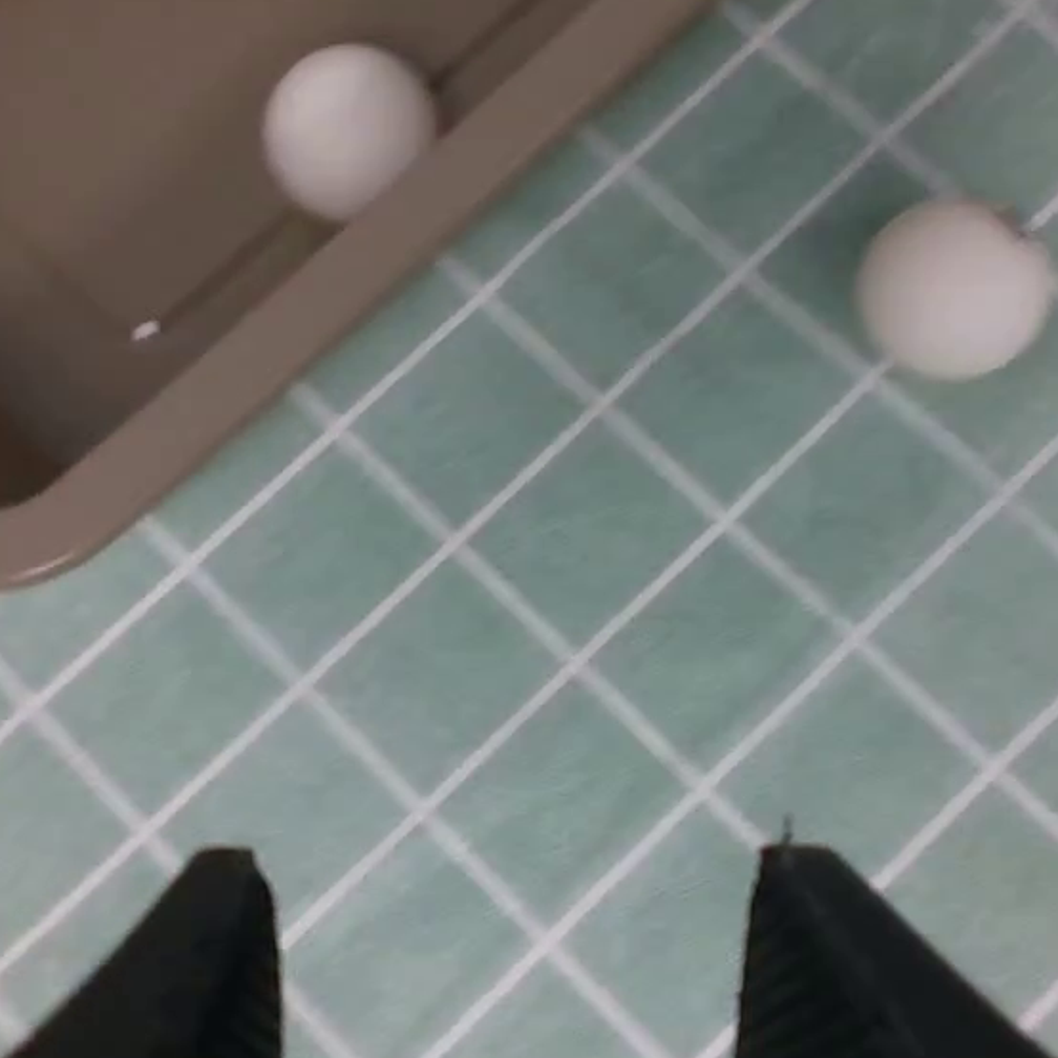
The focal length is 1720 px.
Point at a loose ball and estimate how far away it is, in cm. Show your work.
Pixel: (953, 287)
Edges: (886, 223), (1018, 355)
Size in pixels = √((1018 - 886)² + (355 - 223)²) = 187 px
Real size ≈ 3.9 cm
Depth = focal length · real size / size in pixels = 1720 · 3.9 / 187 = 35.9 cm
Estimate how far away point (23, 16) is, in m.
0.42
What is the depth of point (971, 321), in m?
0.36
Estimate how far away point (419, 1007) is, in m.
0.36
